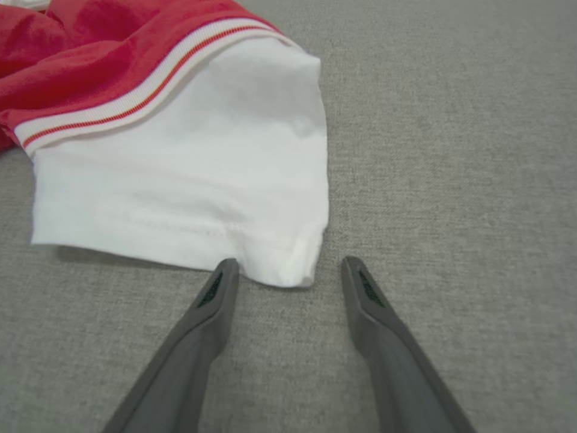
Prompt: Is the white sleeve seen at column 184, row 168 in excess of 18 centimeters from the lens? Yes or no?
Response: no

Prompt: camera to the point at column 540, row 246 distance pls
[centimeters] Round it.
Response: about 10 centimeters

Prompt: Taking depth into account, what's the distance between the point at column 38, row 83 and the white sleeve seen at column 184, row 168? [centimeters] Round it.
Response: about 9 centimeters

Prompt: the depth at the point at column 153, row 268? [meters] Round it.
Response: about 0.11 meters

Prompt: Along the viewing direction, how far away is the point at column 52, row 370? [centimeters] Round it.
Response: about 9 centimeters

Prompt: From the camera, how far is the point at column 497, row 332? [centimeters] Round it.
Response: about 8 centimeters

